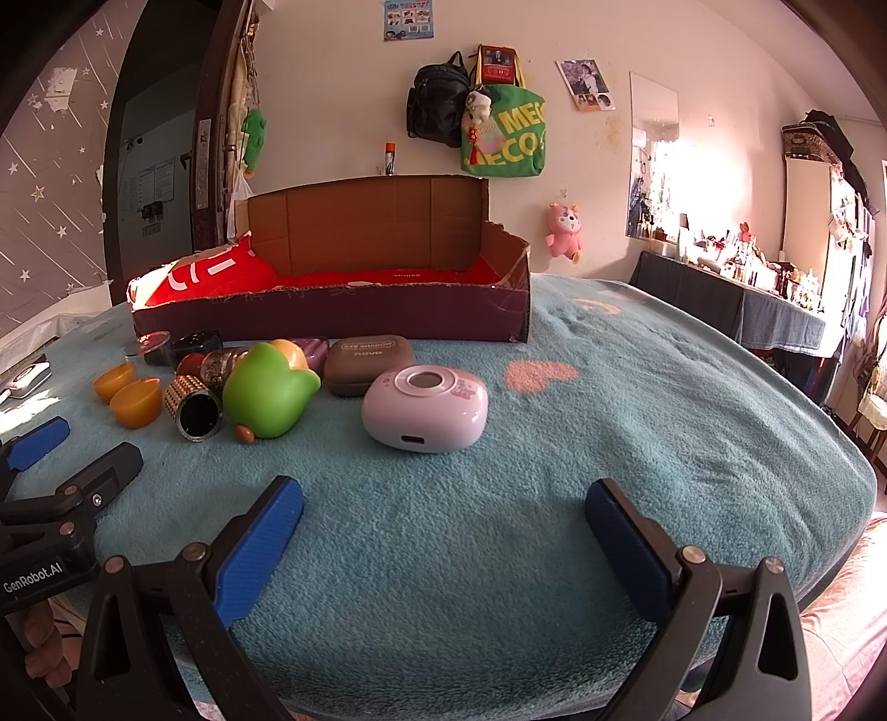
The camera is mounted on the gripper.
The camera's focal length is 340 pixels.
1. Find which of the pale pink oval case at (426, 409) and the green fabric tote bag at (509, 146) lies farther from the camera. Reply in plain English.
Of the pale pink oval case at (426, 409) and the green fabric tote bag at (509, 146), the one with the larger depth is the green fabric tote bag.
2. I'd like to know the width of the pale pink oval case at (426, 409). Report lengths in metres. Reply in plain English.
The breadth of the pale pink oval case at (426, 409) is about 0.049 m.
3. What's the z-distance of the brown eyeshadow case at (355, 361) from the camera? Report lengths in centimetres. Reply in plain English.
Seen from the camera, the brown eyeshadow case at (355, 361) lies at a depth of 16.7 cm.
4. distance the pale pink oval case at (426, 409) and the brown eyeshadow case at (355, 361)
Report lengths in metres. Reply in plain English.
Measured point to point, the pale pink oval case at (426, 409) and the brown eyeshadow case at (355, 361) are 0.061 m apart.
